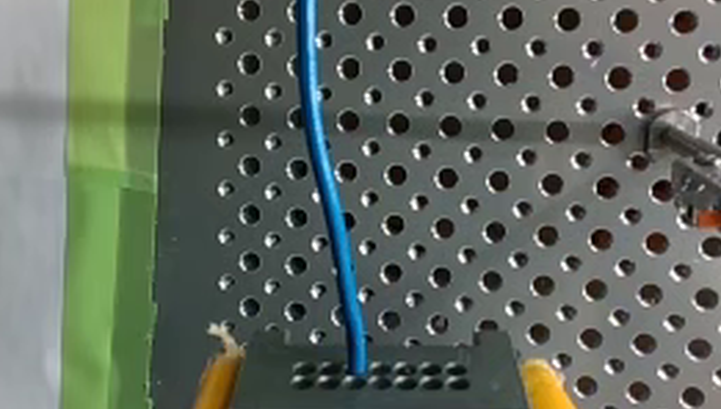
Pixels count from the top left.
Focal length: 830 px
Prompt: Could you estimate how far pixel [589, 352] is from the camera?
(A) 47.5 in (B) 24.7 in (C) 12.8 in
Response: C

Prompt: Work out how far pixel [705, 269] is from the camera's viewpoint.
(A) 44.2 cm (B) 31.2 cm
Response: B

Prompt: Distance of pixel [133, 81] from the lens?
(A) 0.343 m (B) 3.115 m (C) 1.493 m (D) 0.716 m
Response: A

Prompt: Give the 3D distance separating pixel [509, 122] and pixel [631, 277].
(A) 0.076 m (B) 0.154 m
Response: A

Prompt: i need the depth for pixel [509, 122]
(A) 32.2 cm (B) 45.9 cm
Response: A

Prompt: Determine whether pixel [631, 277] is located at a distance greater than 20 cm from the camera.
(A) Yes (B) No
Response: A

